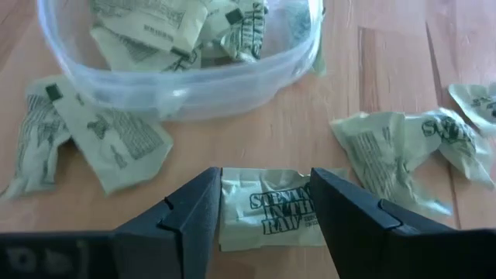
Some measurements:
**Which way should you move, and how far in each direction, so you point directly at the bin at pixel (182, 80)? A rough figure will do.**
Left by 3 centimeters, then up by 5 centimeters.

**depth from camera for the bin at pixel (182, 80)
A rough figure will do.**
Approx. 8 centimeters.

